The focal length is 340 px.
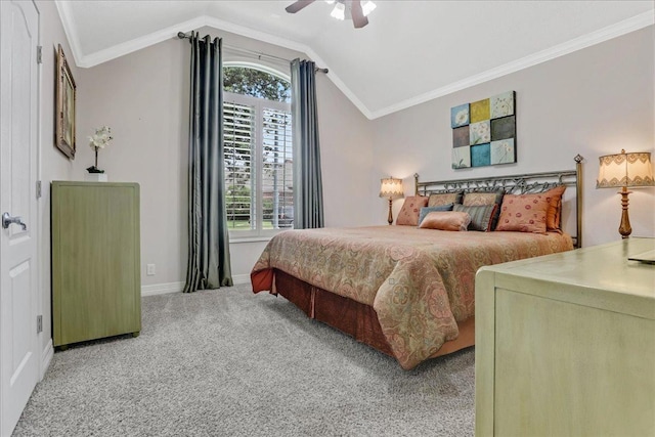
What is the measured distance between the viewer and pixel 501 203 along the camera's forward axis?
3385 millimetres

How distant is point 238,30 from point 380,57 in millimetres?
1842

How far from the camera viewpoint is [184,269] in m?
3.97

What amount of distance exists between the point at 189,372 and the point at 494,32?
3.97 metres

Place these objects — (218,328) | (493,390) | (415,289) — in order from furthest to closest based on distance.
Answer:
1. (218,328)
2. (415,289)
3. (493,390)

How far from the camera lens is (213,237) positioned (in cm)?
399

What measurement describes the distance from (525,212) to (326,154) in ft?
9.31

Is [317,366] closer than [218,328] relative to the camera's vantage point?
Yes

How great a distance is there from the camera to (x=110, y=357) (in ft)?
7.10

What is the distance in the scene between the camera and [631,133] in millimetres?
2820

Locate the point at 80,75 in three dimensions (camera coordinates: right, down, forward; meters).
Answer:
(-2.52, -1.46, 3.46)

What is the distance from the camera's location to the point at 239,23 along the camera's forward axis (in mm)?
4246

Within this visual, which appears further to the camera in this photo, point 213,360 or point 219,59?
point 219,59

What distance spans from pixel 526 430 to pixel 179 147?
162 inches

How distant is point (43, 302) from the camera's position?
2.05 m

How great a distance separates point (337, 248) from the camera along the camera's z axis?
2.49 m

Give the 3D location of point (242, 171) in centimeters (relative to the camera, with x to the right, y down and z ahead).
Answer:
(-111, -61, 442)

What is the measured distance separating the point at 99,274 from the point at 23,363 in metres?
0.84

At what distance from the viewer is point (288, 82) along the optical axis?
4.83 metres

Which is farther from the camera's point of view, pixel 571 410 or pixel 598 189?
pixel 598 189

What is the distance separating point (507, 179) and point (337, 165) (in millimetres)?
2373

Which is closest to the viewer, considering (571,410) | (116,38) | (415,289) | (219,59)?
(571,410)

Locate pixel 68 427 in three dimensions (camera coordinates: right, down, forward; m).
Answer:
(-1.12, 0.91, 1.47)
